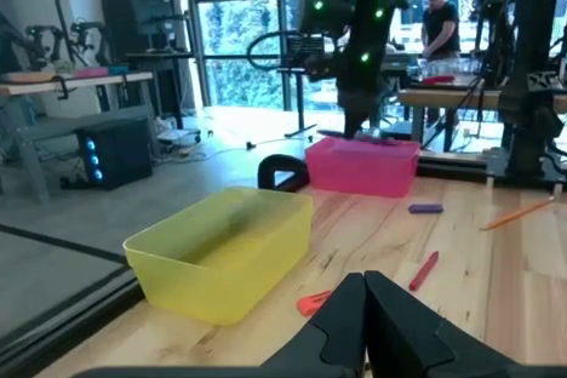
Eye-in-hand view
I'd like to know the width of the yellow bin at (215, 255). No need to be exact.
193 mm
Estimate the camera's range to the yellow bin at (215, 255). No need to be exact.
474 mm
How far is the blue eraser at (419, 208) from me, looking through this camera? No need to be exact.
592 mm
